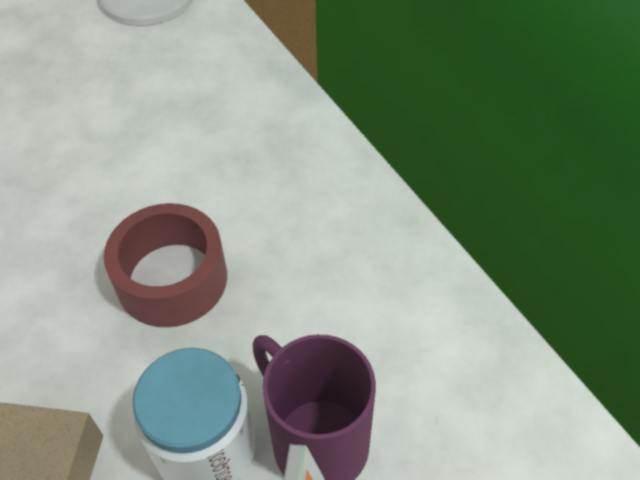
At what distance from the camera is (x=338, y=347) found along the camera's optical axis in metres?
0.519

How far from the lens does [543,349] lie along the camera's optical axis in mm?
628

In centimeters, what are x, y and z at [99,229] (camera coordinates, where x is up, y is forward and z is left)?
(1.0, 70.9, 21.0)

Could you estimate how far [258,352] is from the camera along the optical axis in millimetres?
557

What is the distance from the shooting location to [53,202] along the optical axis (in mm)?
730

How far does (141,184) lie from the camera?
29.20 inches

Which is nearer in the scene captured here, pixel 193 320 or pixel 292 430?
pixel 292 430

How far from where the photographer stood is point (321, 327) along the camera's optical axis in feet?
2.111

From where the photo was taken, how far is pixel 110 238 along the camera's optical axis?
64.3cm

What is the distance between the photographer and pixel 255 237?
0.701 metres

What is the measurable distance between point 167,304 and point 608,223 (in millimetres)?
513

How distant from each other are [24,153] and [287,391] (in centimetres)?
40.4

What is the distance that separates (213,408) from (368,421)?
0.104 m

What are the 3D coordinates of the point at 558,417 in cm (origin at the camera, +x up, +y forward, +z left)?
(-14.1, 59.3, -18.9)

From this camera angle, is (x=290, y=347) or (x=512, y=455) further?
(x=512, y=455)

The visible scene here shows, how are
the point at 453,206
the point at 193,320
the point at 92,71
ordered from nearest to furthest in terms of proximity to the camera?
the point at 193,320, the point at 92,71, the point at 453,206

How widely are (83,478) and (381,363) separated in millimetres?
248
